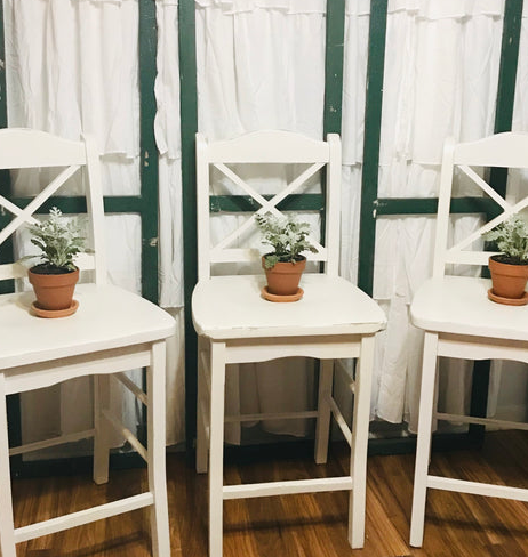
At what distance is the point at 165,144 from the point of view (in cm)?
232

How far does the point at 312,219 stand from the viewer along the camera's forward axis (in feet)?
8.24

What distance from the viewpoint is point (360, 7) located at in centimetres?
235

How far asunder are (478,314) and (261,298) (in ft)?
1.92

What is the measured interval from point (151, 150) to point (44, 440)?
1.00 m

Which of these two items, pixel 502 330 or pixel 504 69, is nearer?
pixel 502 330

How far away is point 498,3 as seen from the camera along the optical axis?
2392mm

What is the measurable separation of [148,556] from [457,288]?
1159mm

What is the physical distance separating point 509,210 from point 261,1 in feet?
3.16

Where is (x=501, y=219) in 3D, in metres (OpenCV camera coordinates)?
(0.72, -0.18, 2.38)

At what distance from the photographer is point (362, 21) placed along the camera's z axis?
2360 millimetres

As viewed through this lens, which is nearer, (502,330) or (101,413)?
(502,330)

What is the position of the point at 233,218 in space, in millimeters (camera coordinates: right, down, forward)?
(-95, -188, 2469)

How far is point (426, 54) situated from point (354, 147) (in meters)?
0.36

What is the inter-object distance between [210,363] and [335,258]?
0.51 metres

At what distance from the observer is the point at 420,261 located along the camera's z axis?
258 centimetres

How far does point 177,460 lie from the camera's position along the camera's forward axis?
8.66 ft

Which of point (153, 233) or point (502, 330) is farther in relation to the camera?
point (153, 233)

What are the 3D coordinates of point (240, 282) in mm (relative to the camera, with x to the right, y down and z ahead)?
(-69, 12, 2343)

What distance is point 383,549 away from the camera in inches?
87.4

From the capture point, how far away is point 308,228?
8.00 ft
